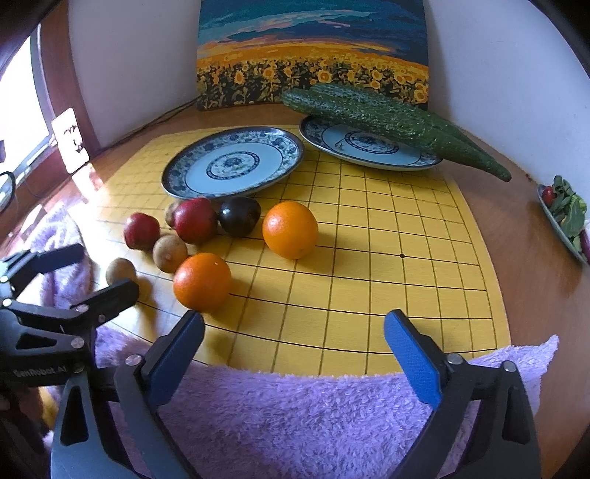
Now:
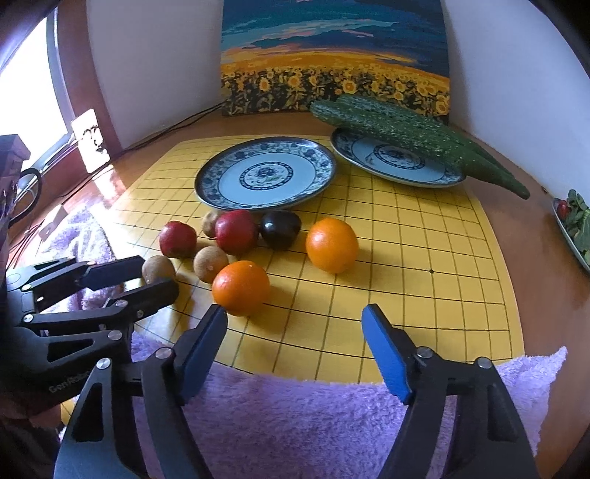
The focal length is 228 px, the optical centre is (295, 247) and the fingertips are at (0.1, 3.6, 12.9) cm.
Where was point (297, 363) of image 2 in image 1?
[252, 353]
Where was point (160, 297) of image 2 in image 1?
[122, 298]
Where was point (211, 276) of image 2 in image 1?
[170, 266]
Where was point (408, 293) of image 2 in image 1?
[375, 280]
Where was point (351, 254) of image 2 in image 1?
[308, 238]
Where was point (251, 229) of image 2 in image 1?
[209, 217]
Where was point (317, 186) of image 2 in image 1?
[282, 172]
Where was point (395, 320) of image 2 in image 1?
[361, 309]
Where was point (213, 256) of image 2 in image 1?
[171, 245]
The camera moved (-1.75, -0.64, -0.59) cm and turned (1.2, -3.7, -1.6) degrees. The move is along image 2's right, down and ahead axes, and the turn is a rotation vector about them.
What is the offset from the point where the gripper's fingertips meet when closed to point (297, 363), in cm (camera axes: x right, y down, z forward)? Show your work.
Same point in image 1: (252, 353)
Lens distortion: too large to triangulate
Estimated depth ≈ 11.3 cm
Right of the camera ≈ 0.1 cm
Down from the camera ≈ 6.3 cm
From the fingertips = (right, down, depth) - fingertips = (0.1, 6.3, 11.3) - (0.1, 3.6, 12.9) = (0.0, 2.7, -1.6) cm
Between the fingers? no
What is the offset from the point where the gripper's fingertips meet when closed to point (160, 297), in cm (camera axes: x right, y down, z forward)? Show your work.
Same point in image 1: (122, 298)
Lens distortion: too large to triangulate
Estimated depth ≈ 12.3 cm
Right of the camera ≈ -8.6 cm
Down from the camera ≈ 3.2 cm
From the fingertips = (right, down, depth) - fingertips = (-8.6, 3.2, 12.3) - (0.1, 3.6, 12.9) = (-8.7, -0.4, -0.6) cm
Between the fingers? no
